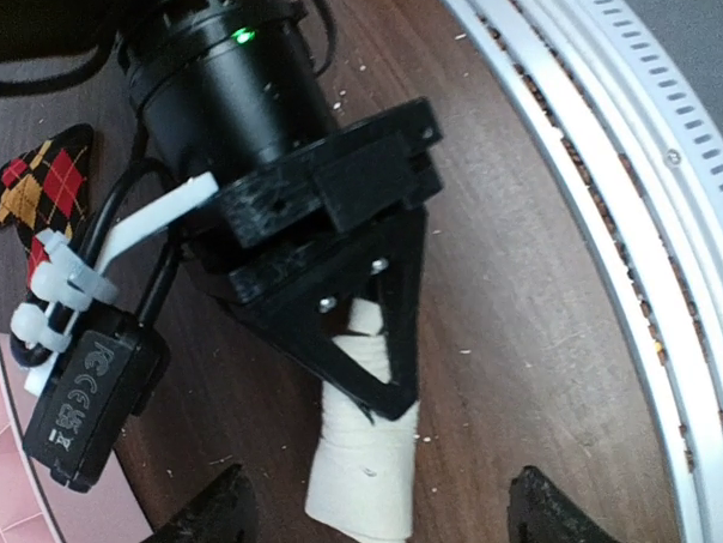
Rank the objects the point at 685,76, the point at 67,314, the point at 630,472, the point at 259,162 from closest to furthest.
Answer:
the point at 67,314
the point at 259,162
the point at 630,472
the point at 685,76

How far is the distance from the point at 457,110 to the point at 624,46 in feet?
0.440

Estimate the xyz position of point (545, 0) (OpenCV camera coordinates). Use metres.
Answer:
(0.128, -0.194, 0.222)

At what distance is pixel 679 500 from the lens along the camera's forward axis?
15.5 centimetres

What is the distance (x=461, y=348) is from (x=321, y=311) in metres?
0.111

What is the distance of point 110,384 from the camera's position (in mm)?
83

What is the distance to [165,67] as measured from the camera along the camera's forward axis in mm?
92

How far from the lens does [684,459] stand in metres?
0.159

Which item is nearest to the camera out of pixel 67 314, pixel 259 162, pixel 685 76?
pixel 67 314

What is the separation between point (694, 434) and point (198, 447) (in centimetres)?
29.7

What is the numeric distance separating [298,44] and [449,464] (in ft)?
0.649

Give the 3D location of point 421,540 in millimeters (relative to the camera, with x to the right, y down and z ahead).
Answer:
(32, 146, 185)

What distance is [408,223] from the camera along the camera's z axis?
0.124m

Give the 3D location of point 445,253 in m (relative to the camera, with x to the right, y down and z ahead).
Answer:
(0.044, -0.010, 0.210)

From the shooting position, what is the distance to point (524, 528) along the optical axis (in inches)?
3.00

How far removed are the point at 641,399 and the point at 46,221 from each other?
43.7 centimetres

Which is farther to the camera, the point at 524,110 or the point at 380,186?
the point at 524,110

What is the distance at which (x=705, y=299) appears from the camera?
171 millimetres

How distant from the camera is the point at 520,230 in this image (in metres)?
0.203

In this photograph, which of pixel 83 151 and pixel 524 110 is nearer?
pixel 524 110

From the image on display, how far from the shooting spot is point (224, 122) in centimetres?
9.7

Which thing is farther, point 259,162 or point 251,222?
point 259,162

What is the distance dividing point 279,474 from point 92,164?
0.282 m
